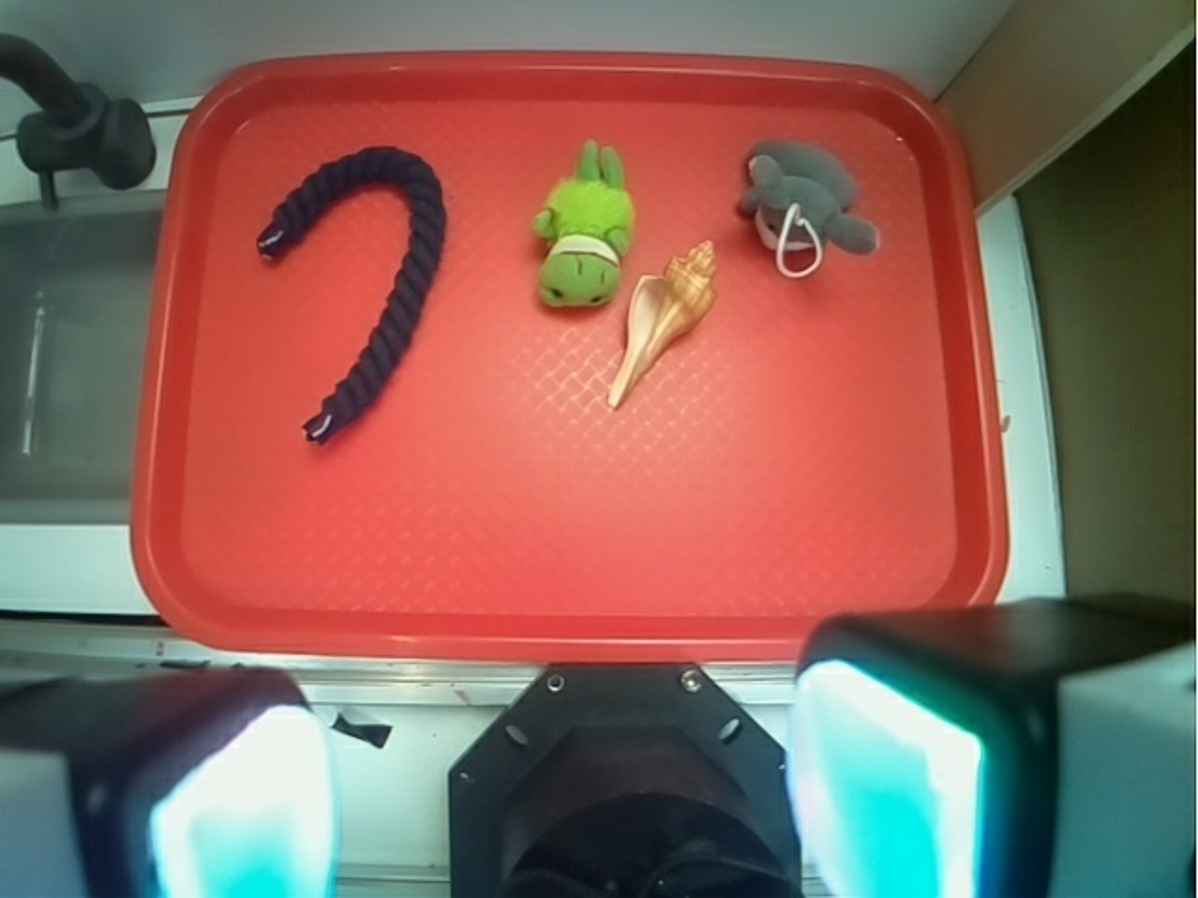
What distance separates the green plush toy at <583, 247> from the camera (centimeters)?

29.6cm

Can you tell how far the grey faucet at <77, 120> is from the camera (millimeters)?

289mm

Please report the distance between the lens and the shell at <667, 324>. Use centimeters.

30.2cm

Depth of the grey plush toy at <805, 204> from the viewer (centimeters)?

29.0cm

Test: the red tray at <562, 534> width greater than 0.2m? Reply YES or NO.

YES

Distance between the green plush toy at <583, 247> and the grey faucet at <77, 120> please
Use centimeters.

27.0cm

